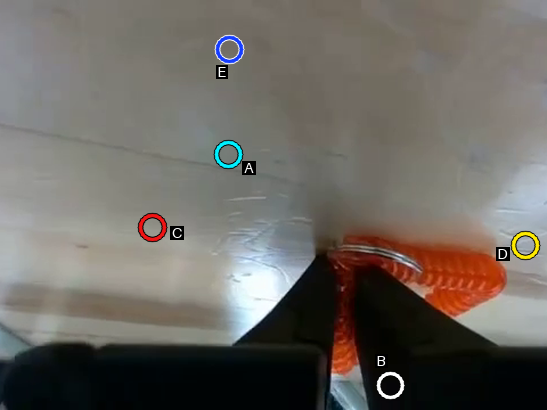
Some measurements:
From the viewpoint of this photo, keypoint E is 48 millimeters away.
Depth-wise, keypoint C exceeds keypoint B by 23 millimeters.
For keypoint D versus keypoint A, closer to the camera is keypoint A.
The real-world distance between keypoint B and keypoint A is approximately 51 millimeters.
